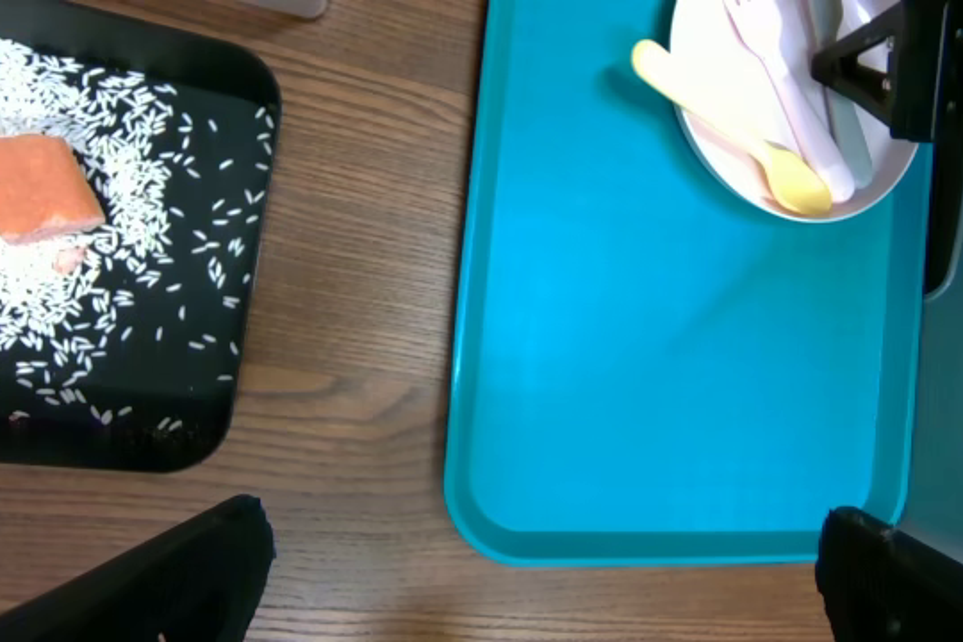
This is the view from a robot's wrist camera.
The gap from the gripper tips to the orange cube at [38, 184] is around 0.27 m.
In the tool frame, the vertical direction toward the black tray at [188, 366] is down.
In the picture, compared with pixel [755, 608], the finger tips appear higher.
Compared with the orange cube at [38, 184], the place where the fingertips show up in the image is lower.
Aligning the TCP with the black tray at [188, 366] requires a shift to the left.
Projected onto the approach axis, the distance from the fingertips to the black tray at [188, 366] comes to 0.17 m.
